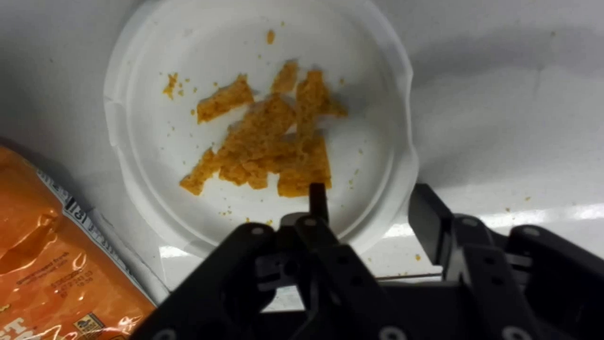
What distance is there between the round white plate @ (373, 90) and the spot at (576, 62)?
I get 8.2 cm.
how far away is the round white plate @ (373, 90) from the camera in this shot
Its depth is about 15.6 cm.
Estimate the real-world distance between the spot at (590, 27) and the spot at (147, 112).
Estimated: 19.7 cm.
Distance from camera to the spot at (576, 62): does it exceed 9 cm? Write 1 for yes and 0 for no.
1
